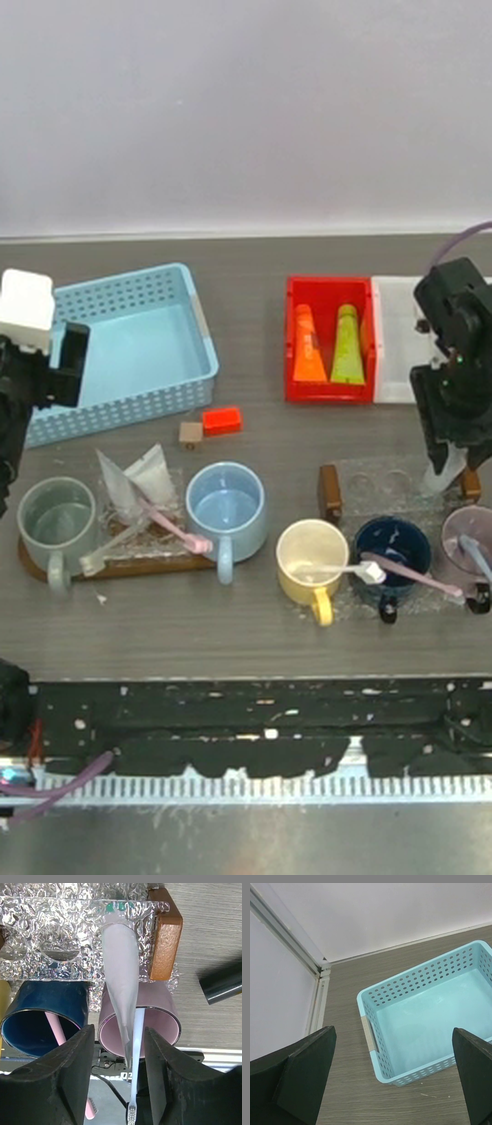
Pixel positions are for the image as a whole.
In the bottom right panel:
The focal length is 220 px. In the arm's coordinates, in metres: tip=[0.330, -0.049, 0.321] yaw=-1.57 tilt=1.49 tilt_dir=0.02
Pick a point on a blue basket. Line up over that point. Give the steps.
Blue basket: at (445, 1014)
Going straight down, the gripper lands at: (441, 1108)
Offset right in the picture ≈ 0.033 m
Offset up in the picture ≈ 0.187 m
Picture right, in the arm's axes = (cos(yaw), sin(yaw)) = (cos(-1.57), sin(-1.57)) = (0.001, -1.000)
Picture up, in the arm's axes = (-sin(yaw), cos(yaw)) = (1.000, 0.001)
Move = offset right × picture right + offset up × picture up = 0.033 × (0.001, -1.000) + 0.187 × (1.000, 0.001) = (0.187, -0.033) m
Goal = tip + move = (0.330, -0.049) + (0.187, -0.033) = (0.517, -0.082) m
Distance to move = √(0.187² + (-0.033)²) = 0.190 m
Lined up already (within 0.02 m)? 0.190 ≥ 0.02, so no
